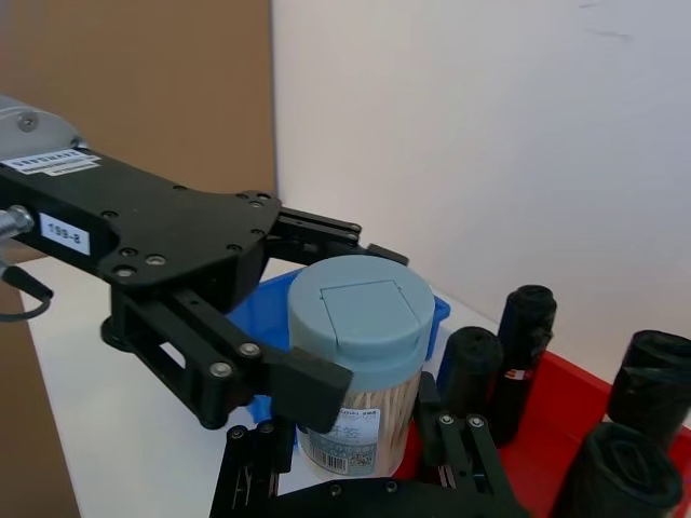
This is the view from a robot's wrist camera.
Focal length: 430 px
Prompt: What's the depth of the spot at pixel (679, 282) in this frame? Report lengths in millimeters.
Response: around 399 millimeters

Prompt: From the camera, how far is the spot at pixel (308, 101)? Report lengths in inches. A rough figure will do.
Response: around 30 inches

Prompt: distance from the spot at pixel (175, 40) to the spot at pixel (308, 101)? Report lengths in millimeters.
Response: around 235 millimeters

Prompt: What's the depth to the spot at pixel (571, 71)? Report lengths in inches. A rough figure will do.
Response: around 17 inches

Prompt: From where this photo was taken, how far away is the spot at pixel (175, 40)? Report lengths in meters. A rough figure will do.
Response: around 0.69 meters

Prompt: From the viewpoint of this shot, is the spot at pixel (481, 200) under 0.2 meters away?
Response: no

